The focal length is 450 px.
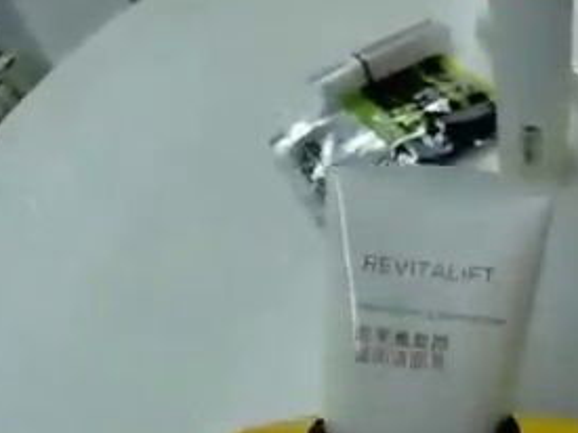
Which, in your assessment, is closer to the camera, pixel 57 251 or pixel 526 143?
pixel 526 143

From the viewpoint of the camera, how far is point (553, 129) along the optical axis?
196mm

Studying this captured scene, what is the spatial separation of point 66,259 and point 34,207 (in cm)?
14.3

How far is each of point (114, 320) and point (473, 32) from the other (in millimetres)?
378

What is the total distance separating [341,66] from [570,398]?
276 millimetres

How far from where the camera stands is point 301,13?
0.513 meters

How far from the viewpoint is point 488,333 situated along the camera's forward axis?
0.086 m

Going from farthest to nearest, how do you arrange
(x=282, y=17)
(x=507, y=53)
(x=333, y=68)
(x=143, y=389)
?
1. (x=282, y=17)
2. (x=333, y=68)
3. (x=143, y=389)
4. (x=507, y=53)

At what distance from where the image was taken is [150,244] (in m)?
0.318

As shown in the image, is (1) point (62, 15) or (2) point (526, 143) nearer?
(2) point (526, 143)

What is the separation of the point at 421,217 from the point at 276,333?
0.157 meters

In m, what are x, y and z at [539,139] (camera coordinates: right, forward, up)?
(0.128, 0.202, 0.041)

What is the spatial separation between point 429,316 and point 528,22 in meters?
0.145

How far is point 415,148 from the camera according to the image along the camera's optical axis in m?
0.275

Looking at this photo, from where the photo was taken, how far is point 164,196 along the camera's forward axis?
351 mm

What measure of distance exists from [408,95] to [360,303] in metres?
0.256

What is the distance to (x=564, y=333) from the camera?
0.168 meters

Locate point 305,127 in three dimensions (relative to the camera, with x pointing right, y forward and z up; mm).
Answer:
(12, 337, 68)

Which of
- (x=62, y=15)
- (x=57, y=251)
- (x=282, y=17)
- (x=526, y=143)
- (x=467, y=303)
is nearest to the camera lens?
(x=467, y=303)

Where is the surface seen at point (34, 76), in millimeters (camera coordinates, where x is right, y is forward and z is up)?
(-1643, 2363, 848)

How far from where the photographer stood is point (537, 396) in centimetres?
15.6

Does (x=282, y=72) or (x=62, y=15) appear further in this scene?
(x=62, y=15)

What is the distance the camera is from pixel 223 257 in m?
0.281
